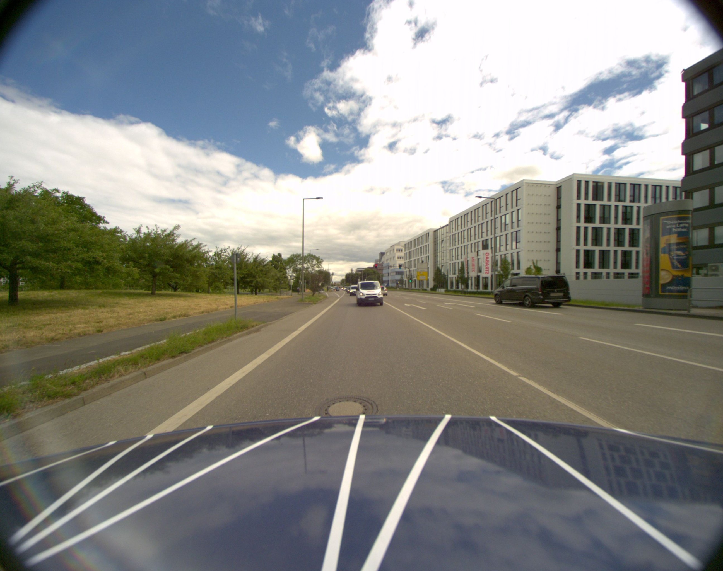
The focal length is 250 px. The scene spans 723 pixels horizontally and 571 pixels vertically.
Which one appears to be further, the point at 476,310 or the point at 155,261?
the point at 155,261

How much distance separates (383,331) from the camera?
9408 millimetres

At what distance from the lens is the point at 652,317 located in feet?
34.4

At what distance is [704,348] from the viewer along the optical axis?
580 cm

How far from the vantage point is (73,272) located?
10.9m

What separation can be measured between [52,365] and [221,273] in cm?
2243

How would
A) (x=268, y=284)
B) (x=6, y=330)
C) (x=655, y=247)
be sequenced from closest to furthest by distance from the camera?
(x=6, y=330)
(x=655, y=247)
(x=268, y=284)

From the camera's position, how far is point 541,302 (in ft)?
45.7

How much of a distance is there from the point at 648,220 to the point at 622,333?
26.4 ft

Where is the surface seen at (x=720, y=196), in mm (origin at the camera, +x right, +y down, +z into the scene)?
(32929, -8467, 23357)

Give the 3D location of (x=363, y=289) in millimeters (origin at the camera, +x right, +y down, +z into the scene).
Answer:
(27, 127, 21005)

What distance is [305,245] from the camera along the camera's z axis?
24.9 m

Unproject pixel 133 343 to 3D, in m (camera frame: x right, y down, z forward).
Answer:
(-6.79, 1.62, 7.52)

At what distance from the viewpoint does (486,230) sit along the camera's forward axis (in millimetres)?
50281

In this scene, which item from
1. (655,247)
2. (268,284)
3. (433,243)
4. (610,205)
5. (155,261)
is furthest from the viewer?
(433,243)

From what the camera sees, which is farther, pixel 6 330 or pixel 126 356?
pixel 6 330

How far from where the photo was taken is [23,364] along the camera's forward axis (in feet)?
18.3

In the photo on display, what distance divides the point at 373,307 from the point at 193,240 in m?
15.5

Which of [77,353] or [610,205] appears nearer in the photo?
[77,353]

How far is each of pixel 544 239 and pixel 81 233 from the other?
51.7 metres

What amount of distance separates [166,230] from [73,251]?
11.0 metres

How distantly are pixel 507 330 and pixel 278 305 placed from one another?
17.9 meters

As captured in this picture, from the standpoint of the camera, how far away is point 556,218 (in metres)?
41.5
